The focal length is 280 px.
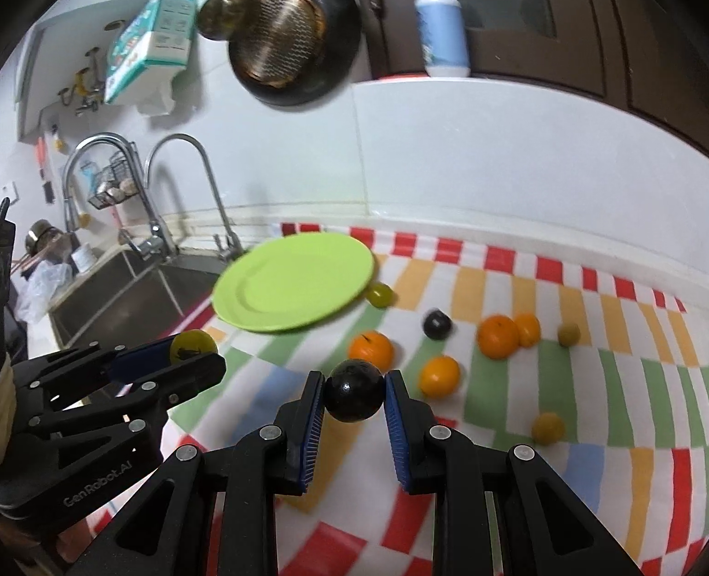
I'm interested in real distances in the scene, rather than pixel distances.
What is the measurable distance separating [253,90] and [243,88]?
35mm

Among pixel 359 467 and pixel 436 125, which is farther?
pixel 436 125

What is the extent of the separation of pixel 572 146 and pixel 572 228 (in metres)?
0.12

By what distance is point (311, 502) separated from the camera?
15.7cm

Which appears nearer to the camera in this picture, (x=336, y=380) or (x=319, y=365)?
(x=336, y=380)

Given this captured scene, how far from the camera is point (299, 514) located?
0.488 ft

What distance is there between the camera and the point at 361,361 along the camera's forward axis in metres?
0.12

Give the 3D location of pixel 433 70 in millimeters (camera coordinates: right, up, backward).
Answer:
(102, 285, -279)

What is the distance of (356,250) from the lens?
0.40 m

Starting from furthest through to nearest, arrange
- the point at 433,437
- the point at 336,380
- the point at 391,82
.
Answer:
the point at 391,82, the point at 336,380, the point at 433,437

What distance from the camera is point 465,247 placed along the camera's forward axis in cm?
37.5

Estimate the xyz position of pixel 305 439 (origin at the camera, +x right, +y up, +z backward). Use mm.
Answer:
(-15, -45, -75)

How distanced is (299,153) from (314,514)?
46.5 cm

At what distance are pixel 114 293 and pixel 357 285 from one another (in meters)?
0.62

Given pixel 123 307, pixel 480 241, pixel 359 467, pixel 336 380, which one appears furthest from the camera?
pixel 123 307

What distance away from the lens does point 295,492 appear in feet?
0.20

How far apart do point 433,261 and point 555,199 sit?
0.20 m

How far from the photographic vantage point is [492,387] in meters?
0.21

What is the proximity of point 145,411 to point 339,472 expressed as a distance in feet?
0.48

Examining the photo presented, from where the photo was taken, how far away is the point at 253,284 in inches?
15.18

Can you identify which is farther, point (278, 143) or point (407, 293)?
point (278, 143)

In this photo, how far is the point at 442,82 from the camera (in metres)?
0.27

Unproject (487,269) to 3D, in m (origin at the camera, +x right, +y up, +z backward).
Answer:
(0.179, 0.027, -0.353)
